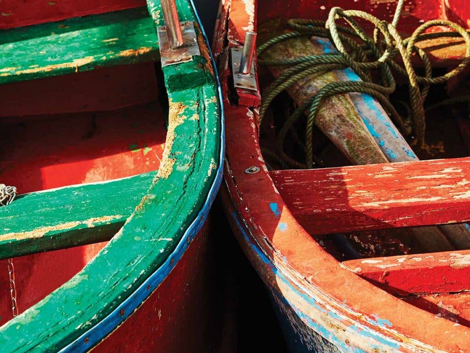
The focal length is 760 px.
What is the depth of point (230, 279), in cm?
230.9
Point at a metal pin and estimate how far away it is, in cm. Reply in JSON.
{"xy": [248, 53], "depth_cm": 205.2}
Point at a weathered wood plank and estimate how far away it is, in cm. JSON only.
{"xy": [369, 111], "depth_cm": 237.5}
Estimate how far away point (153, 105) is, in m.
2.736
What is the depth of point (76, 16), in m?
2.610
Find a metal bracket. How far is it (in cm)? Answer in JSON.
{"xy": [179, 51], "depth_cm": 205.0}
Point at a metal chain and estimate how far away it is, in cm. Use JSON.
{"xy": [13, 287], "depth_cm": 230.4}
